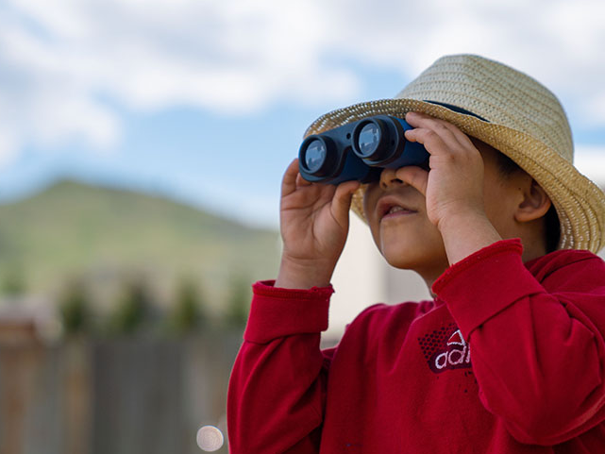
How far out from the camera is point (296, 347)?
150cm

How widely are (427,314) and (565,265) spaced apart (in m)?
0.28

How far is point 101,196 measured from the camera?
33.8 m

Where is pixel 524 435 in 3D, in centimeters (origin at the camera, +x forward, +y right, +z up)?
(110, 34, -32)

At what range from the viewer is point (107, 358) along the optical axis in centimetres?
532

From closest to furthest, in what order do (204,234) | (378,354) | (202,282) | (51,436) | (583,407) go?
(583,407) < (378,354) < (51,436) < (202,282) < (204,234)

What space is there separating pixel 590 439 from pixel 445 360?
0.91ft

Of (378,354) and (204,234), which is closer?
(378,354)

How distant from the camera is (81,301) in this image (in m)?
7.78

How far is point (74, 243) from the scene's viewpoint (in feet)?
94.0

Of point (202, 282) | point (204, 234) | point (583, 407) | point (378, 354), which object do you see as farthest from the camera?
point (204, 234)

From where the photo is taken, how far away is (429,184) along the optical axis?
1.28 metres

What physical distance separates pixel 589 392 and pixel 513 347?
0.42ft

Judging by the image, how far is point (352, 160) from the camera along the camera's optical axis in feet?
4.95

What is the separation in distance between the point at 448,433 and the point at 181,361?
14.4ft

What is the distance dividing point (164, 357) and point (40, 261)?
2291 cm

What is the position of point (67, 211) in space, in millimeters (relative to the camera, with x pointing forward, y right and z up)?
(34426, -11223, 721)

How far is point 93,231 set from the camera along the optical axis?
103 ft

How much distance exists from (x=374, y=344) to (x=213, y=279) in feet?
48.6

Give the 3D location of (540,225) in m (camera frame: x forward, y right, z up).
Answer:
(1.58, 0.52, 0.00)

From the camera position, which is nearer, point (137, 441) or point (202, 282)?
point (137, 441)

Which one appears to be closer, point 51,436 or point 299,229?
point 299,229

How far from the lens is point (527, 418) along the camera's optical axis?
1.07 m
